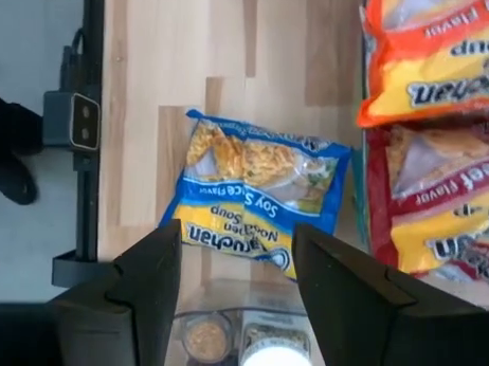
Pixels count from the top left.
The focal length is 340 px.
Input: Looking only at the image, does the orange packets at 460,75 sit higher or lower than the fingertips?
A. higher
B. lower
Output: A.
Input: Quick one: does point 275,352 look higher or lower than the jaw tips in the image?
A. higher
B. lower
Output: B.
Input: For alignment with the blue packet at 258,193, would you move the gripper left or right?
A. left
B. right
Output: B.
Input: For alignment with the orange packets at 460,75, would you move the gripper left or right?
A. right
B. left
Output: A.
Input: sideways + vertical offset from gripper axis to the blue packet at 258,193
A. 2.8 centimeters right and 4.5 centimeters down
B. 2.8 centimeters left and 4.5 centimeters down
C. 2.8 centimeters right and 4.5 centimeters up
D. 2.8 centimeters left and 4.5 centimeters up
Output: A.
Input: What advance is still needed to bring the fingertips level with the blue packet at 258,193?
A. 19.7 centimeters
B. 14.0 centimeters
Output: B.
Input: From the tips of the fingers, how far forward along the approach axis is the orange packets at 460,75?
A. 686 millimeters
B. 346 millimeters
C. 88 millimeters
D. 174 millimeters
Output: C.
